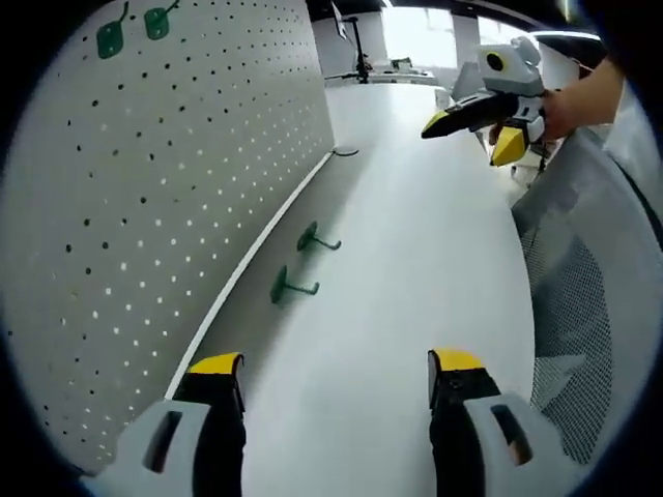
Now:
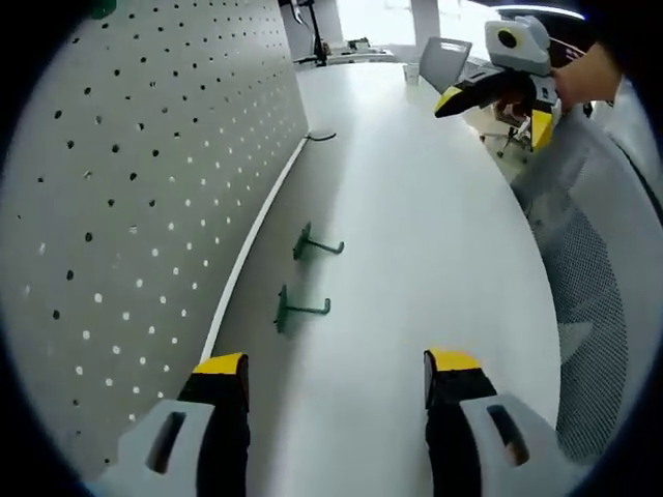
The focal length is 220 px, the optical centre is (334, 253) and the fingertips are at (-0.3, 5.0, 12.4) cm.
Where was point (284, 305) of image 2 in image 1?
[282, 281]
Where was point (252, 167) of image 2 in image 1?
[267, 181]
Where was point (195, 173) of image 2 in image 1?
[213, 183]
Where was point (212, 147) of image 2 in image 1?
[231, 162]
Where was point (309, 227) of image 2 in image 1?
[315, 226]
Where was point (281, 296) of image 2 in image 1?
[280, 274]
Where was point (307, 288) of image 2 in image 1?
[303, 273]
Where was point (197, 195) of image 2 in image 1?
[212, 200]
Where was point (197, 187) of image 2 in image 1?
[213, 195]
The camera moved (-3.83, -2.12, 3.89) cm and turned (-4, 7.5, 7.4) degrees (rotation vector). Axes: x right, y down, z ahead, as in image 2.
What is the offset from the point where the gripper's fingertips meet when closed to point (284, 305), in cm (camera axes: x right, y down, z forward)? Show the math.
Same point in image 1: (282, 281)
Lens distortion: small
With the camera's turn undone = (282, 281) rotated by (4, -7.5, -7.4) degrees = (254, 275)
Shift in x = 254 - 284 = -30 px
Pixels from centre = 254 - 334 = -80 px
Depth = (focal length * move right - pixels from centre * move ahead) / shift = (220 * (-3.83) - (-80) * 3.89) / (-30) = (-842.6 - (-311.2)) / (-30) = -531.4 / (-30) = 17.7 cm
Right of the camera ≈ -4.1 cm
Down from the camera ≈ 4.4 cm
Offset = (right, down, depth) - fingertips = (-4.1, 4.4, 17.7) - (-0.3, 5.0, 12.4) = (-3.8, -0.6, 5.3) cm
Between the fingers? no
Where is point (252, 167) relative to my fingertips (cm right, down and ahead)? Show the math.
Same point in image 1: (267, 181)
Lens distortion: too large to triangulate
Estimated depth ≈ 23.4 cm
Right of the camera ≈ -9.7 cm
Down from the camera ≈ -10.2 cm
Offset = (right, down, depth) - fingertips = (-9.7, -10.2, 23.4) - (-0.3, 5.0, 12.4) = (-9.4, -15.2, 11.0) cm
Between the fingers? no
